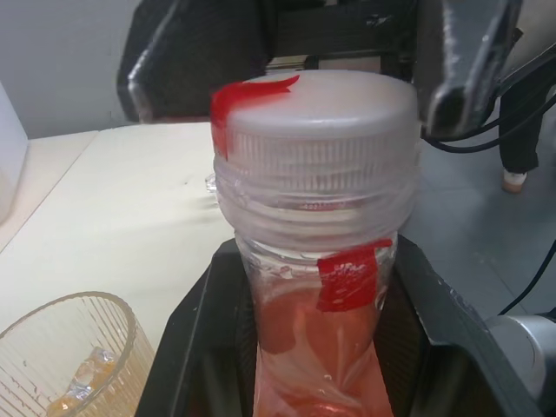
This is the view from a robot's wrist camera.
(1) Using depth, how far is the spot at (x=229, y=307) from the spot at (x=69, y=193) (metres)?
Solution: Just about 0.477 m.
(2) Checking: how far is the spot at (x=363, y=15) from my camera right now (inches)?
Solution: Looks like 3.4 in.
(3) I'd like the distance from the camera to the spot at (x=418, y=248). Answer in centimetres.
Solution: Approximately 7.2 cm.
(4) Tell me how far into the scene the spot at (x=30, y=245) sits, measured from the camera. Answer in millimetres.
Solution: About 366 mm.
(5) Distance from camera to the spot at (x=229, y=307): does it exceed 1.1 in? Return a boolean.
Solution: true
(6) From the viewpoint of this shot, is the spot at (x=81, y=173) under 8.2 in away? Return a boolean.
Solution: false
